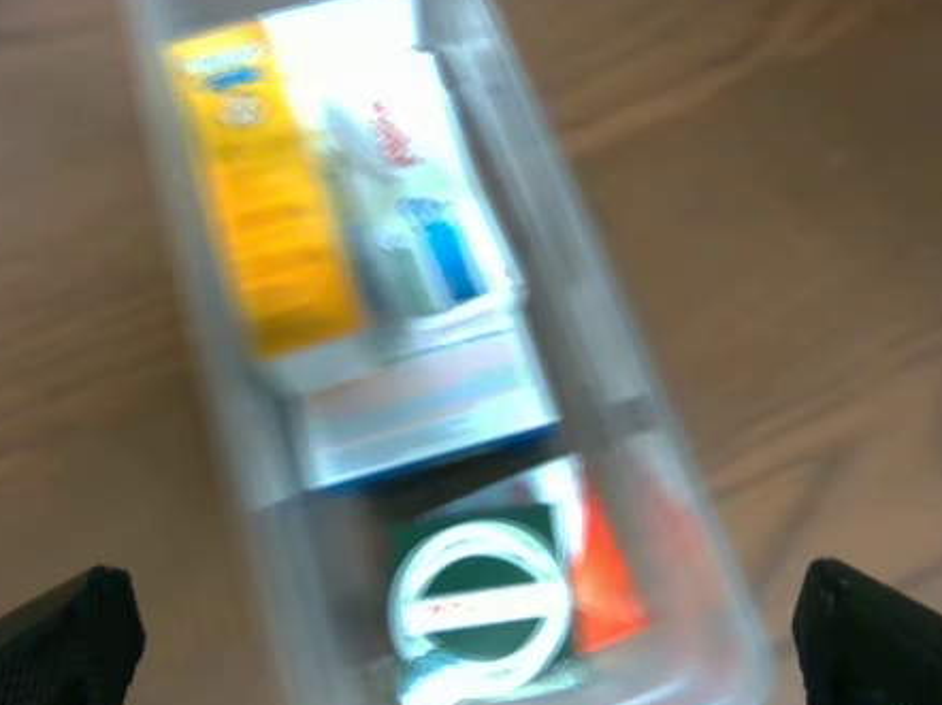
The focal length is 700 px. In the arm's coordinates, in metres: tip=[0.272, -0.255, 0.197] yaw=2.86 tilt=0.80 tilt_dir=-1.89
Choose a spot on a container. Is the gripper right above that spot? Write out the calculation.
Container: pixel (674, 682)
Spot straight below the gripper: (429, 603)
Error right in the picture ~ 0.101 m
Error up in the picture ~ -0.029 m
Picture right, in the arm's axes = (cos(yaw), sin(yaw)) = (cos(2.86), sin(2.86)) = (-0.961, 0.278)
Picture up, in the arm's axes = (-sin(yaw), cos(yaw)) = (-0.278, -0.961)
Move = error right * picture right + error up * picture up = 0.101 * (-0.961, 0.278) + (-0.029) * (-0.278, -0.961) = (-0.089, 0.056) m
Goal = tip + move = (0.272, -0.255) + (-0.089, 0.056) = (0.183, -0.199) m
Distance to move = sqrt((-0.089)**2 + 0.056**2) = 0.105 m
Lined up (within 0.02 m)? 0.105 >= 0.02, so no
